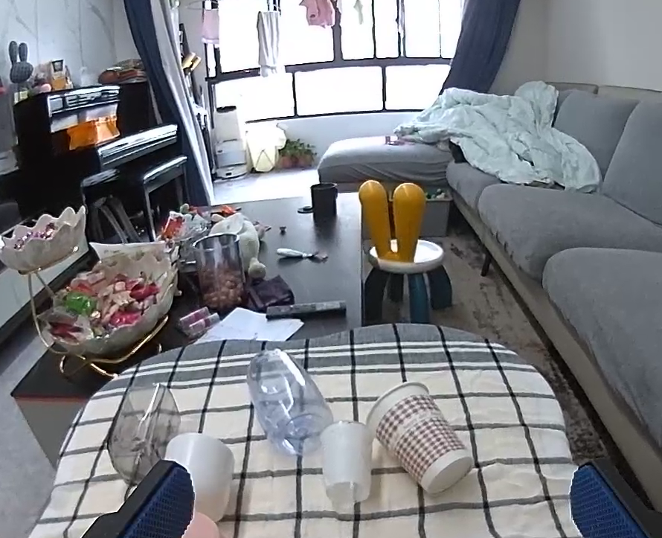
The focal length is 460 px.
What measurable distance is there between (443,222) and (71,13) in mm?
2968

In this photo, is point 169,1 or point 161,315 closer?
point 161,315

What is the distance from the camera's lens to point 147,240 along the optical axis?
2669 millimetres

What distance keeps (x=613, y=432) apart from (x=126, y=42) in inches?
159.03

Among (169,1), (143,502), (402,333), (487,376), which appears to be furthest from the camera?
(169,1)

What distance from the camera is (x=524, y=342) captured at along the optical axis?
1.438m

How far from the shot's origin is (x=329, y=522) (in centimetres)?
35.8

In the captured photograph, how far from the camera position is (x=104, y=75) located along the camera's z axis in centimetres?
292.9

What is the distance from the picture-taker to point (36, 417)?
0.732m

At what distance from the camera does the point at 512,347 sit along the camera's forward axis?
141.3 centimetres

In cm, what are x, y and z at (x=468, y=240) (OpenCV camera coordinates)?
(72.3, -15.9, 235.1)

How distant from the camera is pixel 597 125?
6.259 feet

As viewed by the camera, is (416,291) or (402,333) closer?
(402,333)

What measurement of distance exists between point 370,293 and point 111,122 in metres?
1.900

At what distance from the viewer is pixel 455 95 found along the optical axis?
282.9 cm

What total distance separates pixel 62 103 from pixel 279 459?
8.565ft

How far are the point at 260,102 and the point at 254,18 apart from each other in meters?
0.951

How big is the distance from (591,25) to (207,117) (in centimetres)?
371.2

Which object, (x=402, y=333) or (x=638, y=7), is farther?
(x=638, y=7)

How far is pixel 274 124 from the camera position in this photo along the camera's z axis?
15.648 ft

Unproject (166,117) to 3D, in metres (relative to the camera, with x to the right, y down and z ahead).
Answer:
(-1.312, -1.223, 3.343)

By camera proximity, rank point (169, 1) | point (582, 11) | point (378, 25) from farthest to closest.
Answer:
point (378, 25) > point (169, 1) > point (582, 11)

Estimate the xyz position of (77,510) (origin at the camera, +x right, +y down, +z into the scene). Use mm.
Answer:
(-271, 234, 372)
